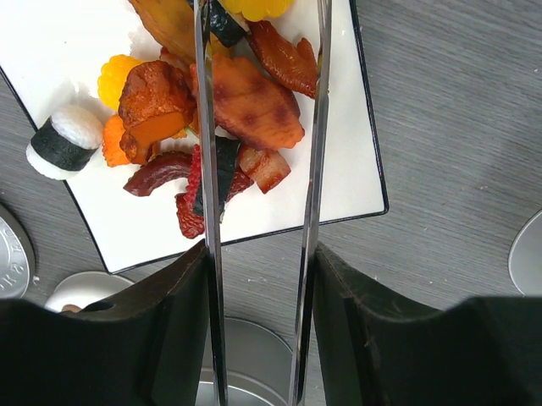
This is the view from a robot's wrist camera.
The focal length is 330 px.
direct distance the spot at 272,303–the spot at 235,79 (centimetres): 19.2
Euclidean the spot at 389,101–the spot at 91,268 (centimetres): 27.3
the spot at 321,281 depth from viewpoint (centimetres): 11.2
